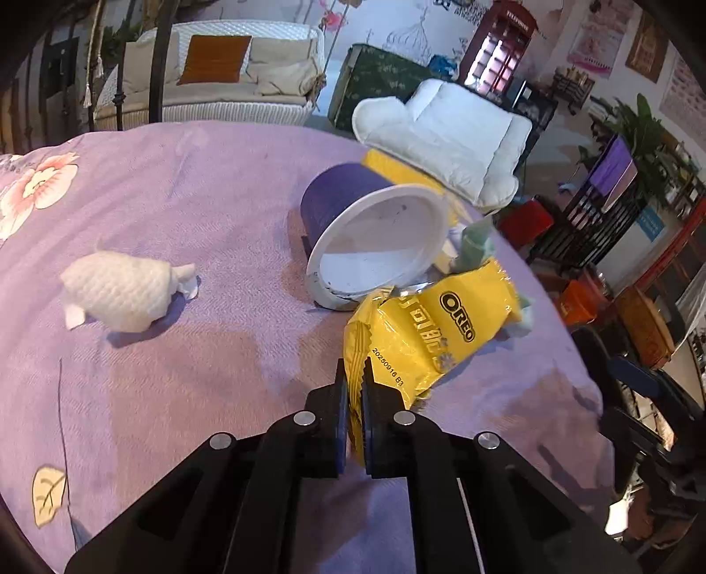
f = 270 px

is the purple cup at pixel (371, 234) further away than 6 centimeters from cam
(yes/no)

yes

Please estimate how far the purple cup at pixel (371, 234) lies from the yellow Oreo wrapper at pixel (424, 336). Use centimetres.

approx 6.6 centimeters

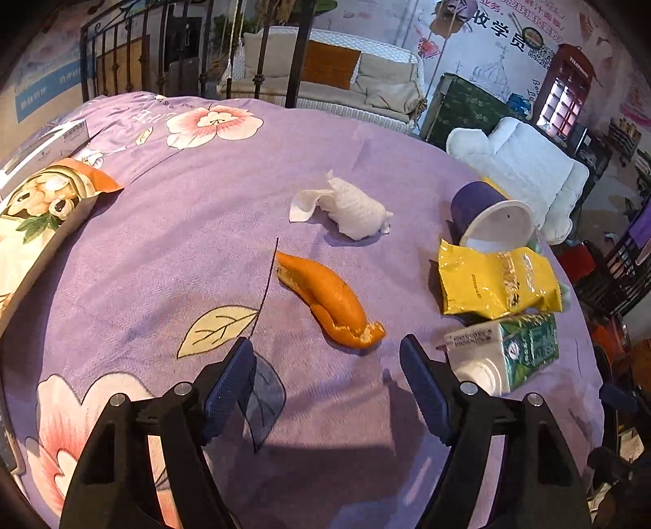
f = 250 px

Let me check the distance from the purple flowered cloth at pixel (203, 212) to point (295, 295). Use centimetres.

Approximately 11.0 centimeters.

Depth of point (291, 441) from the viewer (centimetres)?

Close to 10.4 centimeters.

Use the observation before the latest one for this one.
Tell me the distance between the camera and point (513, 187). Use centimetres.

Its depth is about 89.8 centimeters.

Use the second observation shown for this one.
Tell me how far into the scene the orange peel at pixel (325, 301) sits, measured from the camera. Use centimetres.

The camera is 14.7 centimeters from the orange peel at pixel (325, 301).

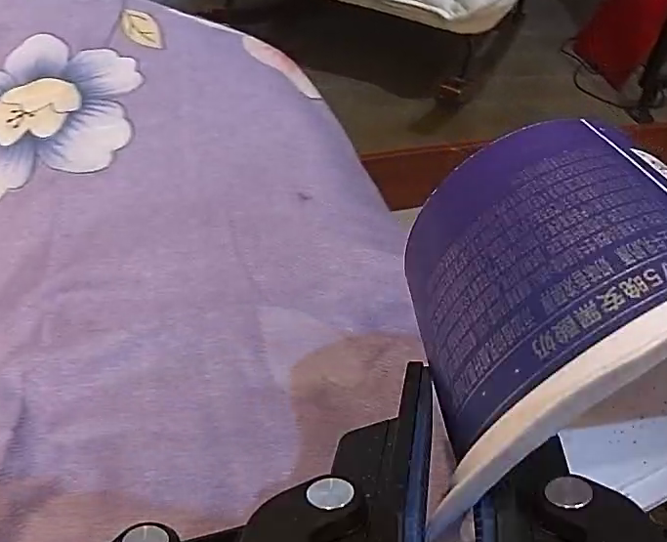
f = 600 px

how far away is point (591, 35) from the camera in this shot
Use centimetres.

Depth: 154.2 centimeters.

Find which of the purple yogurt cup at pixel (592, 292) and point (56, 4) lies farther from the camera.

Probably point (56, 4).

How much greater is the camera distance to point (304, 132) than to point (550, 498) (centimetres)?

Approximately 23.8 centimeters.

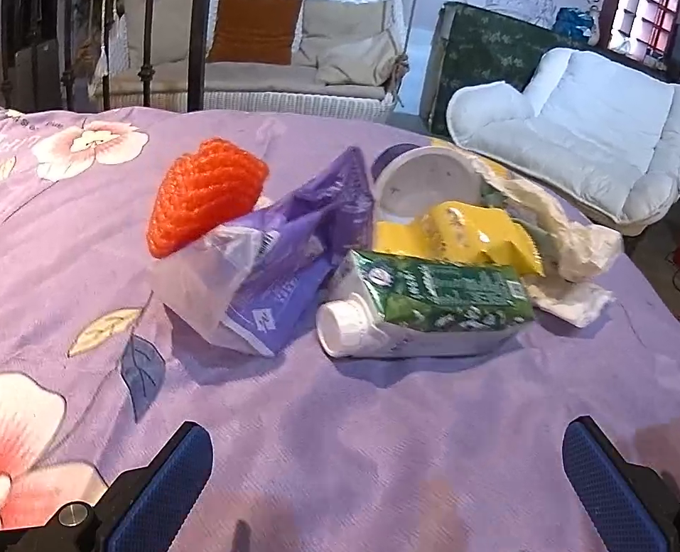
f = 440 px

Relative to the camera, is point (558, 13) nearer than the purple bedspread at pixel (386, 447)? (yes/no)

no

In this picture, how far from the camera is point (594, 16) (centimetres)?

About 200.6 centimeters from the camera.

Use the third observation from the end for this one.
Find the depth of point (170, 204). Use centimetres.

That's 18.6 centimeters.

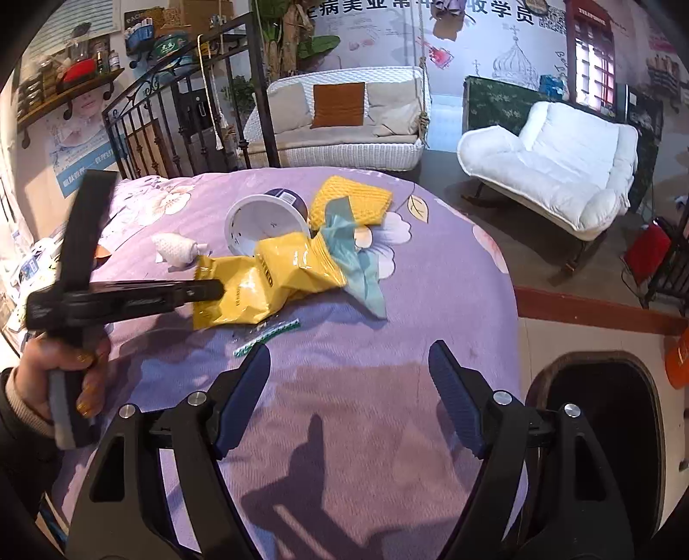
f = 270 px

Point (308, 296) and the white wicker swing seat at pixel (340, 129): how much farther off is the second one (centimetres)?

116.5 centimeters, approximately.

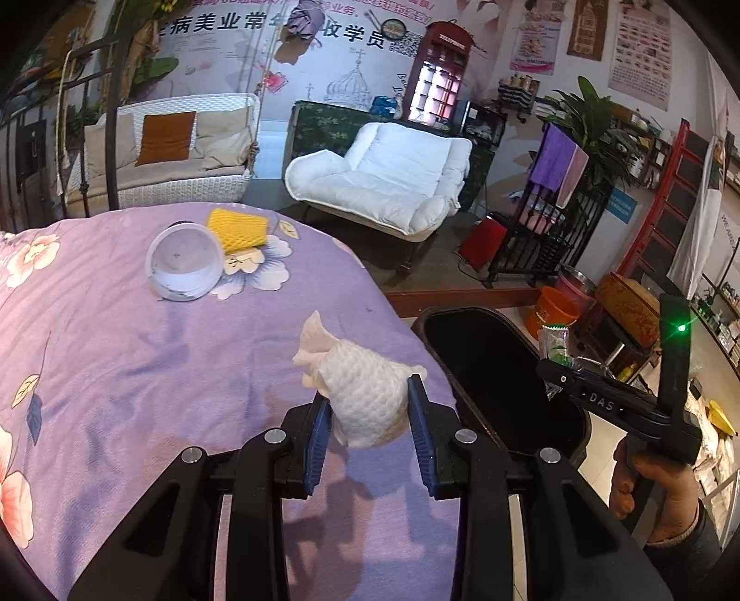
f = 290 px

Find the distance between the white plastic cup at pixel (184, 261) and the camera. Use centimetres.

Estimated at 26.7 centimeters.

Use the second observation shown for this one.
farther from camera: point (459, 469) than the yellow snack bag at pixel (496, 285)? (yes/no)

no

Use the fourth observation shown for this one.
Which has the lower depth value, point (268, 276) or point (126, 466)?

Point (126, 466) is closer to the camera.

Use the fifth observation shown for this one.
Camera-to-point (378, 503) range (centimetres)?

Around 10.4 centimeters.

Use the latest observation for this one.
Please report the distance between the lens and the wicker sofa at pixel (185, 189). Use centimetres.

Estimated at 101.5 centimeters.

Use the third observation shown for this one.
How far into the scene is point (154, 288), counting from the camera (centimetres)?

It's about 23.4 centimeters away.

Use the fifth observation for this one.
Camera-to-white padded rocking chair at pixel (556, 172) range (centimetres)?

Roughly 86.1 centimeters.

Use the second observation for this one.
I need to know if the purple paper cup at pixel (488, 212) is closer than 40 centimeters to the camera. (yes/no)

yes

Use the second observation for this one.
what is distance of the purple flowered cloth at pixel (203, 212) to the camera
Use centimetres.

It's 18.8 centimeters away.

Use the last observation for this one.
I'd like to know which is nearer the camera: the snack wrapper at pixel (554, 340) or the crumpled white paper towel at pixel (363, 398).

The crumpled white paper towel is closer.

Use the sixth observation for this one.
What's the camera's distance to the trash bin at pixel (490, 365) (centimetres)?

47.6 centimeters, roughly.

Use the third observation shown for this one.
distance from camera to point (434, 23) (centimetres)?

Point (434, 23) sits about 104.1 centimeters away.

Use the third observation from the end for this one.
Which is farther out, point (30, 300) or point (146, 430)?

Point (30, 300).

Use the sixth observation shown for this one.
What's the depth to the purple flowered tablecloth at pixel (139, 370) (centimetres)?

18.3 centimeters.

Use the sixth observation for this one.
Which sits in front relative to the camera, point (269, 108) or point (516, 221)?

Point (516, 221), it seems.

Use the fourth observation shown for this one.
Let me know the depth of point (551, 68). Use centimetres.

166.3 centimeters or so.

